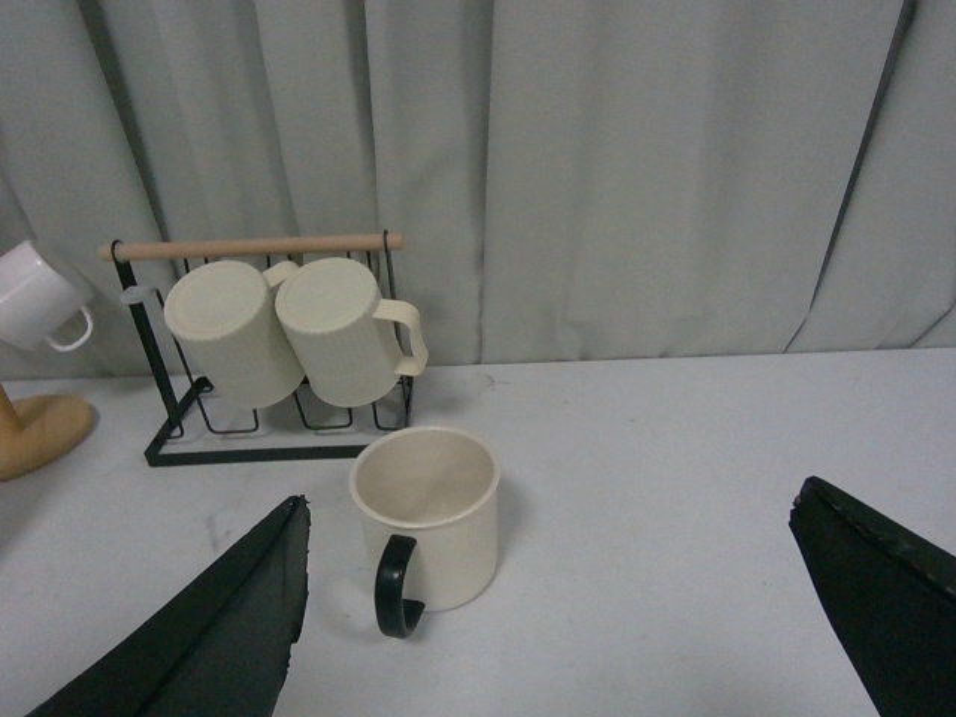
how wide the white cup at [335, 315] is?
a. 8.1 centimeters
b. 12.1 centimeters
a.
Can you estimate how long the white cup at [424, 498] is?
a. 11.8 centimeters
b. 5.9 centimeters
a.
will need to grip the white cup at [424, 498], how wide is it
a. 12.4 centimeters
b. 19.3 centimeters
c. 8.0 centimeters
c.
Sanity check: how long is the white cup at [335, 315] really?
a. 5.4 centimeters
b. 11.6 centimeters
b.
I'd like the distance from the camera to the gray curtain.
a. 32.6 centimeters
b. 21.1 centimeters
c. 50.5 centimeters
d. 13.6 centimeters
c.
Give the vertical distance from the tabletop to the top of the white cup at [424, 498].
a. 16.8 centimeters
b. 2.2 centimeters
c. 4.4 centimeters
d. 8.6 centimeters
d.
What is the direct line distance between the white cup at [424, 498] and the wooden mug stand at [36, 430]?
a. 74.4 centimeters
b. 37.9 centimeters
b.
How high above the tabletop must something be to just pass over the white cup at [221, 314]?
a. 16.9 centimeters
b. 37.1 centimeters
a.
